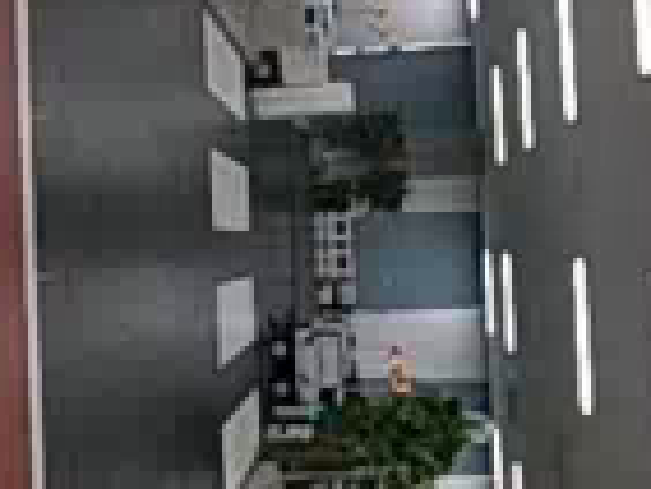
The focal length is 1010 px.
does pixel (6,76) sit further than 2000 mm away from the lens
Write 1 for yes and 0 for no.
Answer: 1
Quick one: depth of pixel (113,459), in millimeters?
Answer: 4034 mm.
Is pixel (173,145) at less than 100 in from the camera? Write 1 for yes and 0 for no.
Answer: 0
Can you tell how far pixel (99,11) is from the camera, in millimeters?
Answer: 4076 mm.
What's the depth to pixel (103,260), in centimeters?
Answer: 398.0 cm.
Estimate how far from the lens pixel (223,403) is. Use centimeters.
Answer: 697.7 cm.
